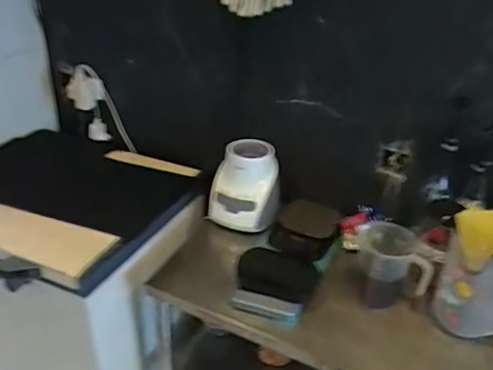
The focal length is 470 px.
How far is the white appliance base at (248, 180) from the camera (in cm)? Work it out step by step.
Opposite edges: (245, 138), (245, 232)
True span ≈ 24.0 cm
Span in the image = 232 - 138 = 94 px
Depth = focal length × true span / span in the image = 470 × 24.0 / 94 = 120.0 cm
